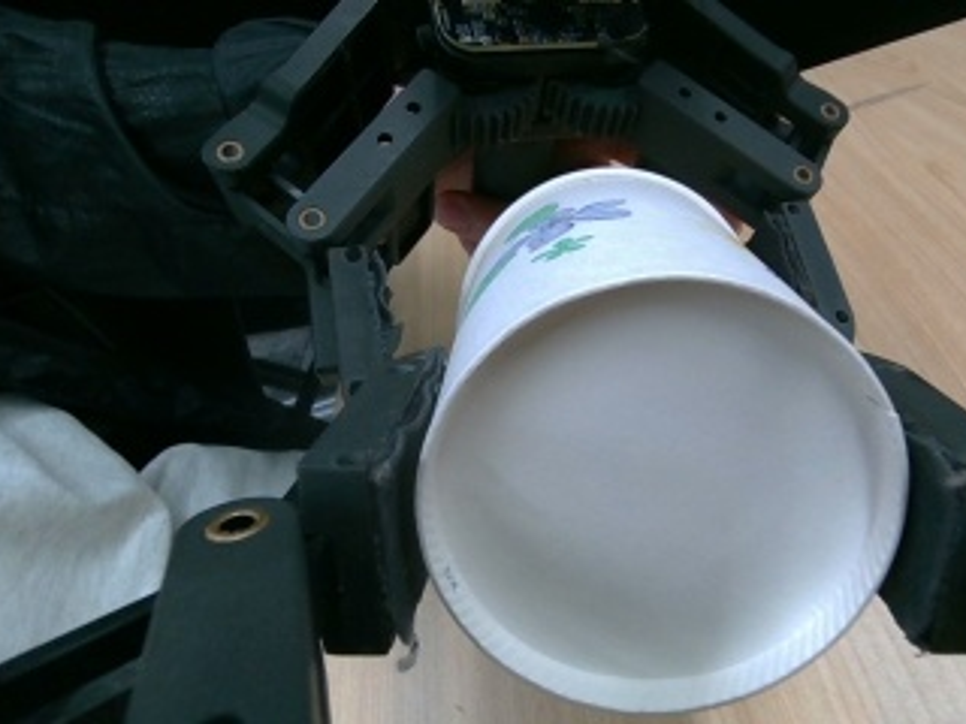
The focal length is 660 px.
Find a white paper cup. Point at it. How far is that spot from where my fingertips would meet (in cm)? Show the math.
Where the fingertips would meet: at (632, 411), depth: about 11.2 cm
White paper cup: at (665, 469), depth: about 7.4 cm
Ahead = object depth - fingertip depth = 7.4 - 11.2 = -3.8 cm
Right of the fingertips: about 0.1 cm
Down from the fingertips: about 0.4 cm
Straight-line distance = sqrt(ahead^2 + right^2 + down^2) = sqrt((-3.8)^2 + 0.1^2 + 0.4^2) = 3.8 cm
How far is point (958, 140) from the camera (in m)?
0.371
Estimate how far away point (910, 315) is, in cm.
28.8
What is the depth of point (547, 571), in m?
0.076
